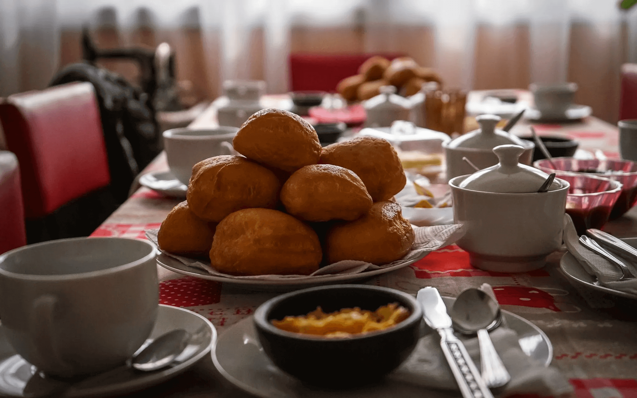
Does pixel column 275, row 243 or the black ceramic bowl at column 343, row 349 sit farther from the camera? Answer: pixel column 275, row 243
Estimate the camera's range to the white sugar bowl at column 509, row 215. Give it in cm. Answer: 88.4 cm
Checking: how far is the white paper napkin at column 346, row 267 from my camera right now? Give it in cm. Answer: 82.5 cm
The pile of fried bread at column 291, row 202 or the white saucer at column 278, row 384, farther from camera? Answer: the pile of fried bread
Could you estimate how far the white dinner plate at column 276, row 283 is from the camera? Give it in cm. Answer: 80.5 cm
